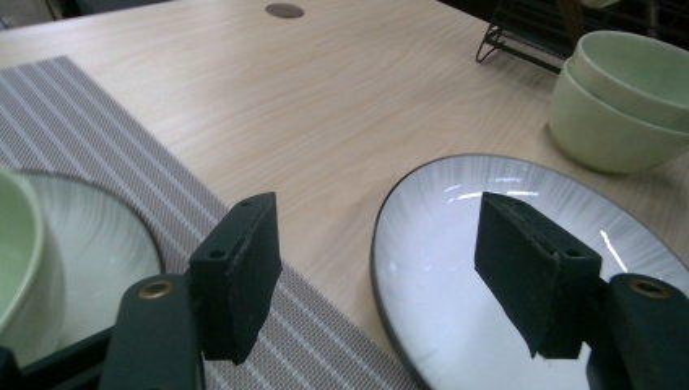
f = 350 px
depth separation the surface at (405, 262) to the surface at (580, 194) (mm) = 35
depth separation the surface at (546, 238) to the surface at (335, 189) (mm) = 178
depth separation the surface at (424, 249) to the surface at (319, 122) (mm) = 95
point-to-point distance the surface at (405, 262)–the surface at (335, 189) (mm) = 82
